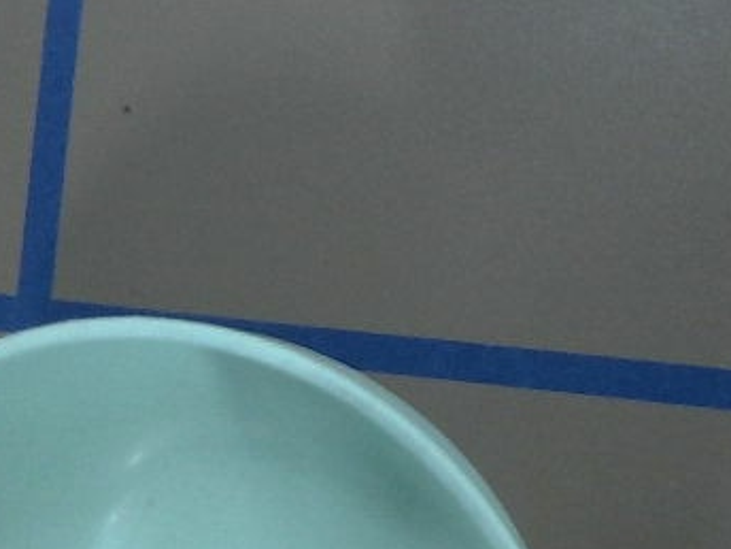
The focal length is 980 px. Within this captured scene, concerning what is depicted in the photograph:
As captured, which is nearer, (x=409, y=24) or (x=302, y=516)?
(x=302, y=516)

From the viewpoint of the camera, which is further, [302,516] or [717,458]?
[717,458]

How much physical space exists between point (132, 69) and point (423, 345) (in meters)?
0.108

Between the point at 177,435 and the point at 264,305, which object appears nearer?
the point at 177,435

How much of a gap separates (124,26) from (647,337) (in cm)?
16.0

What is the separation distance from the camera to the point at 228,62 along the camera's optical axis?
26.2 centimetres

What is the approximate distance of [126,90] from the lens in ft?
0.883

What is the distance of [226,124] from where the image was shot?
0.862 ft

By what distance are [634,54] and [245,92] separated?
0.333 feet

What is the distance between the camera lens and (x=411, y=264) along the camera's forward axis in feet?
0.825

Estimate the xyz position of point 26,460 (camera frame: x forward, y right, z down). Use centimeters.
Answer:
(19.2, -6.2, 3.4)

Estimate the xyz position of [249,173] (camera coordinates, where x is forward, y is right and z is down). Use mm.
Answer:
(261, -30, -27)

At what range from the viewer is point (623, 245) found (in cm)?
23.8

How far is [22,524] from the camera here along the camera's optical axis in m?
0.197

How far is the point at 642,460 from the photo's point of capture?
0.237 m

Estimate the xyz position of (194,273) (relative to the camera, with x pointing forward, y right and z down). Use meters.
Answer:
(0.266, -0.044, -0.001)

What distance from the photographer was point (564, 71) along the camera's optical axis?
0.241 meters

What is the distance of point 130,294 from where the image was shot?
0.885 ft

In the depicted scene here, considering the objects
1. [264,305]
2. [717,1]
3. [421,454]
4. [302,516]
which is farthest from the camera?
[264,305]

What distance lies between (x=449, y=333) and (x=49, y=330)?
10.4cm

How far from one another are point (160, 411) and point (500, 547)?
0.071 metres

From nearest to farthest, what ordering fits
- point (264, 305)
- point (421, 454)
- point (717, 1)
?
point (421, 454)
point (717, 1)
point (264, 305)

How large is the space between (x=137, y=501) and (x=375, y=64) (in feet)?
0.394
